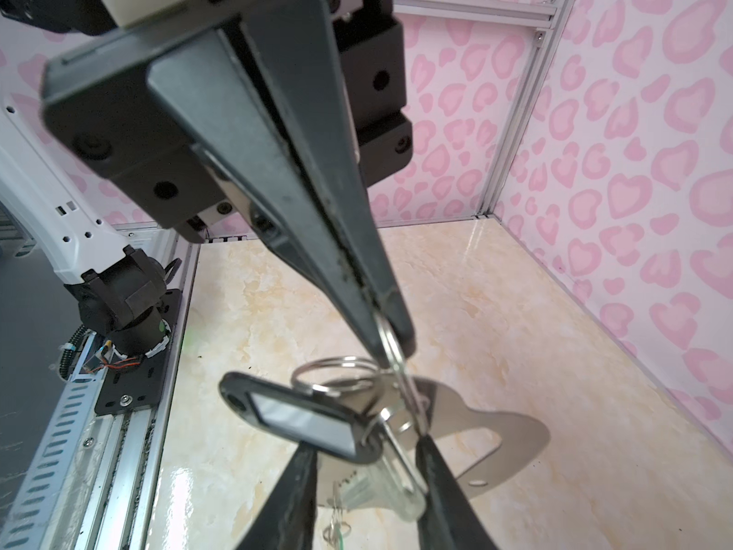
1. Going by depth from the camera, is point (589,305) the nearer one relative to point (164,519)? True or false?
false
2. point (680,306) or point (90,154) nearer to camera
point (90,154)
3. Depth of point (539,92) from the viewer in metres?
0.681 m
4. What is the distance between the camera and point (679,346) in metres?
0.480 m
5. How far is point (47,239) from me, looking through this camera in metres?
0.315 m
